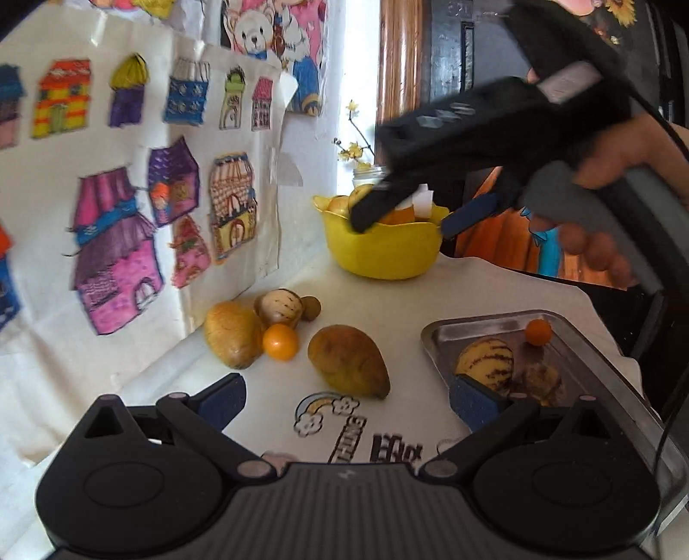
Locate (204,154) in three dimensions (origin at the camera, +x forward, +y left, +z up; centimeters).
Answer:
(23.8, 12.4, 12.5)

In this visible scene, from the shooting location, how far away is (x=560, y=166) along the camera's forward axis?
12.6 centimetres

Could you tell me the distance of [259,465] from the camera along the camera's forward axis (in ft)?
0.199

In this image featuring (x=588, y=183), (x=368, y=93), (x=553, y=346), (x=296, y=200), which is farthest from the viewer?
(x=368, y=93)

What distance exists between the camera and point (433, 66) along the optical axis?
1.930 ft

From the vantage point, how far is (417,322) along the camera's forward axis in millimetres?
364

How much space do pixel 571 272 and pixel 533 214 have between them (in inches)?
30.24

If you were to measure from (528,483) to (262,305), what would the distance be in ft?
0.942

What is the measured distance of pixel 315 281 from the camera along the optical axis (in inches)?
17.40

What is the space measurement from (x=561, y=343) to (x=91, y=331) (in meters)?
0.456

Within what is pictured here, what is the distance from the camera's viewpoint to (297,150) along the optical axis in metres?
0.405

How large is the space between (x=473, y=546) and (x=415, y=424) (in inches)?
8.09

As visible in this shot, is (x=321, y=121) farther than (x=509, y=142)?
Yes

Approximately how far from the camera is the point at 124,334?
0.628 ft

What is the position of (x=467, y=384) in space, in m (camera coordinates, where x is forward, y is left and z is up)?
(0.117, -0.047, -0.034)

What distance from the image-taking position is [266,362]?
11.32 inches

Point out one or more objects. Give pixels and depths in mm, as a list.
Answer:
- white cloth (408, 301): 407 mm
- metal tray (435, 334): 328 mm
- yellow bowl (380, 251): 406 mm

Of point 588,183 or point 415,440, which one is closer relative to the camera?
point 588,183
